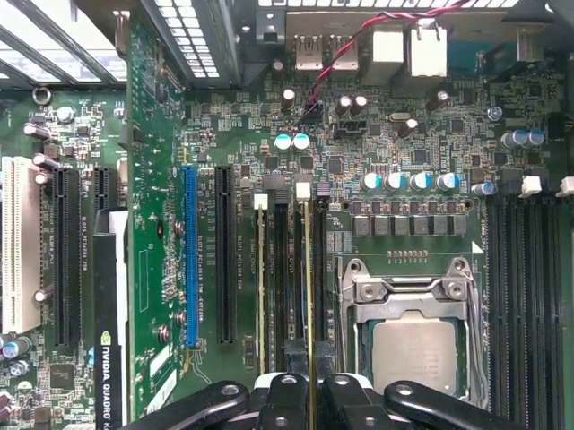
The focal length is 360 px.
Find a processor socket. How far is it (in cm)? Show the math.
Position in the image: (414, 344)
Edges: (372, 351), (455, 352)
Size in the image = sqrt((455 - 372)**2 + (352 - 351)**2) = 83 px
Real size ~ 4.4 cm
Distance = focal length * real size / size in the image = 360 * 4.4 / 83 = 19.1 cm
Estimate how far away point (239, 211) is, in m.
0.187
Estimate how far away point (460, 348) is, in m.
0.186
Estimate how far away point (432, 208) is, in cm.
18.9
